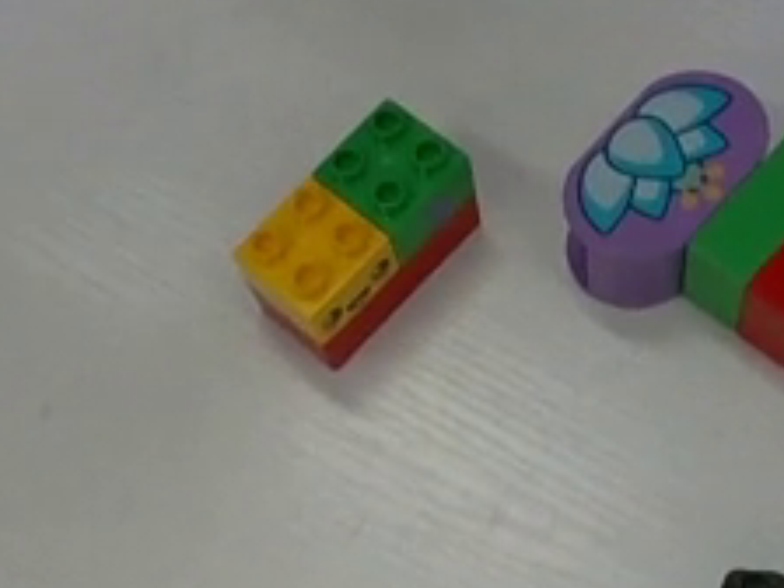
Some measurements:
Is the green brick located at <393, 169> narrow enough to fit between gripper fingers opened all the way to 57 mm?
Yep.
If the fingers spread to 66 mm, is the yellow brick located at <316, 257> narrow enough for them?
Yep.
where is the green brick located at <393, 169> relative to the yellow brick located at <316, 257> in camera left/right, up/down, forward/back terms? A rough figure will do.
Right: 21 mm, up: 24 mm, forward: 5 mm.
